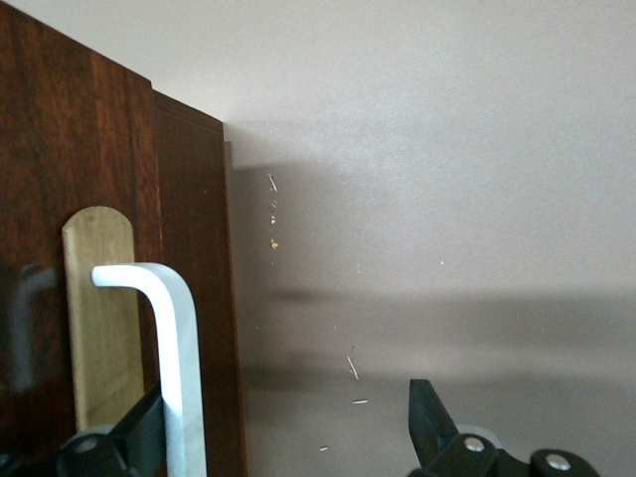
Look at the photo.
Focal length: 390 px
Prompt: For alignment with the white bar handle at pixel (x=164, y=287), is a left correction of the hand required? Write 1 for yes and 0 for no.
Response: 1

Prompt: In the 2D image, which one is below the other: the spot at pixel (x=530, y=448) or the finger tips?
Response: the spot at pixel (x=530, y=448)

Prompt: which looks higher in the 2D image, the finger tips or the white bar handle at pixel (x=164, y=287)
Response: the white bar handle at pixel (x=164, y=287)

